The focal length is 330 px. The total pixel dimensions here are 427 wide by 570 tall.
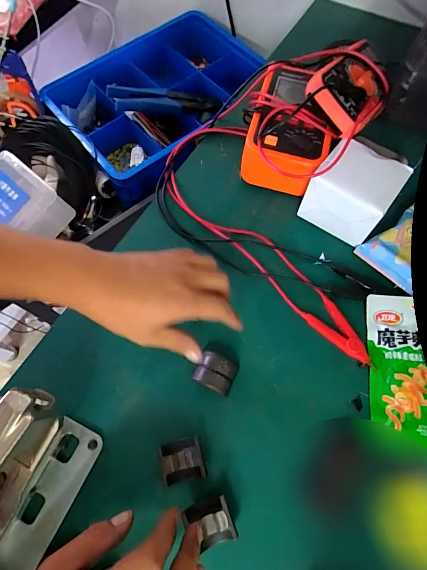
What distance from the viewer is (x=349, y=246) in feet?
1.335

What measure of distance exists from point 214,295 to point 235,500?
7.52 inches

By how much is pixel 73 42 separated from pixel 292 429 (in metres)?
1.022

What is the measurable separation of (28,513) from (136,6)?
4.352ft

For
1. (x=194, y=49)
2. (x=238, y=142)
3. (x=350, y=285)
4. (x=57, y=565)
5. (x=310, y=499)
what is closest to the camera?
(x=57, y=565)

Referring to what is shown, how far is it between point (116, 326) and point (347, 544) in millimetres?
273

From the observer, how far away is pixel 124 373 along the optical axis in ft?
1.179

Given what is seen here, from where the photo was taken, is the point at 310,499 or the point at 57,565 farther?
the point at 310,499

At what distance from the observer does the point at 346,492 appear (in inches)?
11.97

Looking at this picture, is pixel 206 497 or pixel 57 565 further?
pixel 206 497

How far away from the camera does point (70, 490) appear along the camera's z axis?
1.022ft

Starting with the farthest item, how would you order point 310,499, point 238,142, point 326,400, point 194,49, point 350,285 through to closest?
point 194,49, point 238,142, point 350,285, point 326,400, point 310,499

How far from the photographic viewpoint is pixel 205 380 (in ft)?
1.110

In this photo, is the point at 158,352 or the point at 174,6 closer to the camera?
the point at 158,352

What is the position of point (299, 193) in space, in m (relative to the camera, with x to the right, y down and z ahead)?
(0.111, -0.119, 0.432)

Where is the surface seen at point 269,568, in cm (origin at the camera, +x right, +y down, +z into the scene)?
(4.9, 24.7, 29.1)

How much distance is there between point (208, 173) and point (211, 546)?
42.1cm

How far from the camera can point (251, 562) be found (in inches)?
11.54

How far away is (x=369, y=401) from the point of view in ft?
1.117

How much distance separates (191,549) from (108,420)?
0.479 feet

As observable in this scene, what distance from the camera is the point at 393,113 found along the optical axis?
0.390 metres

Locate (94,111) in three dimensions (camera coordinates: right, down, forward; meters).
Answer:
(-0.252, -0.366, 0.703)

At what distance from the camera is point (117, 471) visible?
1.055 feet
